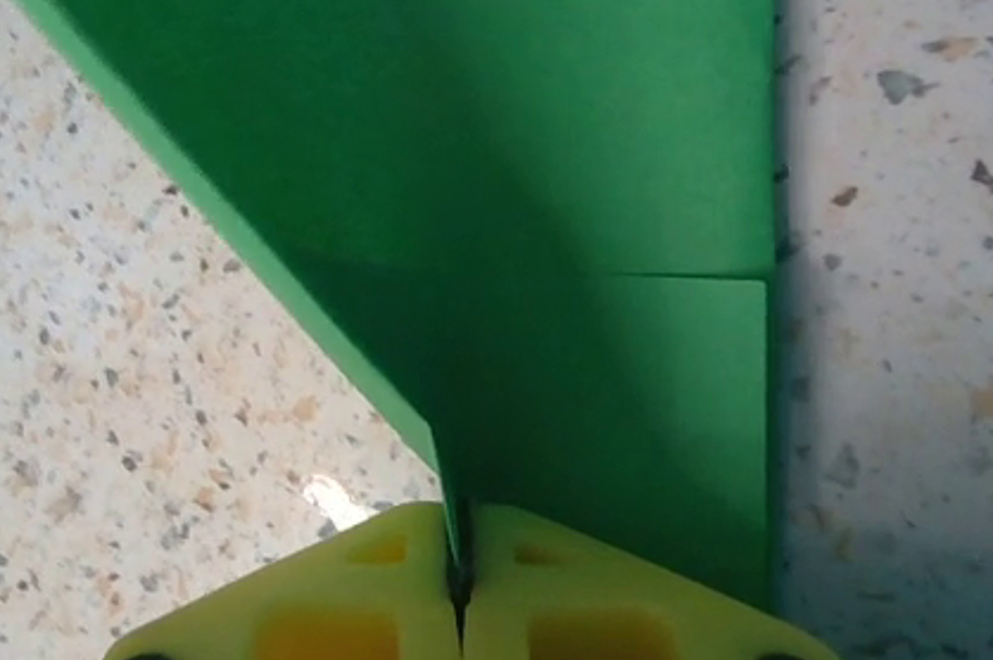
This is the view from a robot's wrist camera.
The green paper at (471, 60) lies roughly 53mm from the fingertips.
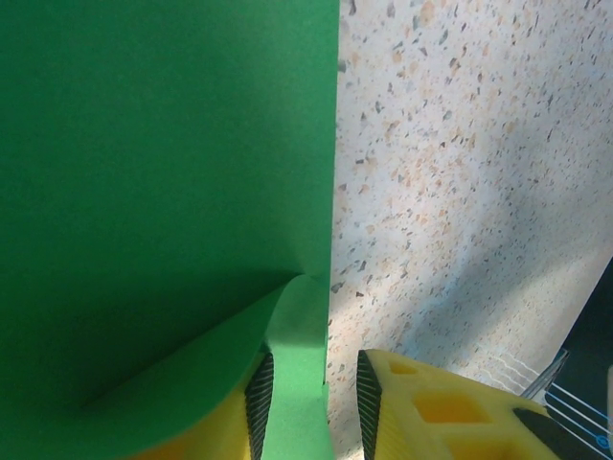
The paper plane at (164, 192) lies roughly 58mm from the fingertips.
